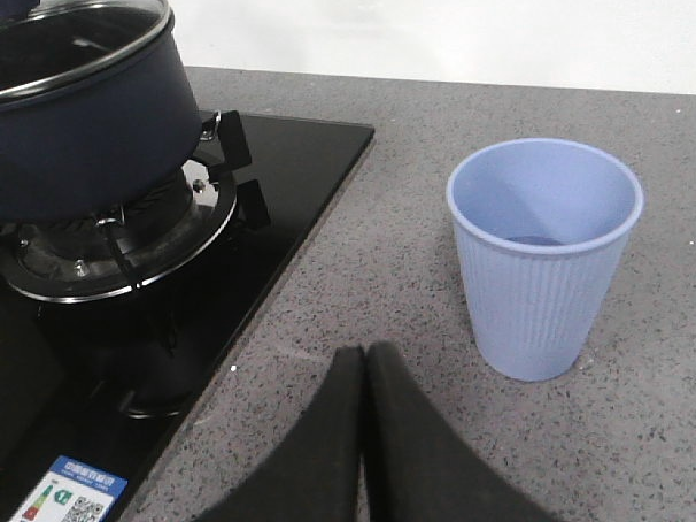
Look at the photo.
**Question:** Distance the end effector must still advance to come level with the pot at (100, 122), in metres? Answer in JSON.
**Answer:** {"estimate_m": 0.222}

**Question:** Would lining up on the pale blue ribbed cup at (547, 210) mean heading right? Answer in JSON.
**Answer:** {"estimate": true}

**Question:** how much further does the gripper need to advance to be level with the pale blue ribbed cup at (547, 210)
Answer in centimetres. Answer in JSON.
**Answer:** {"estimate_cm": 18.0}

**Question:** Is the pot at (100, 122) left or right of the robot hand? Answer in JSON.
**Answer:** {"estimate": "left"}

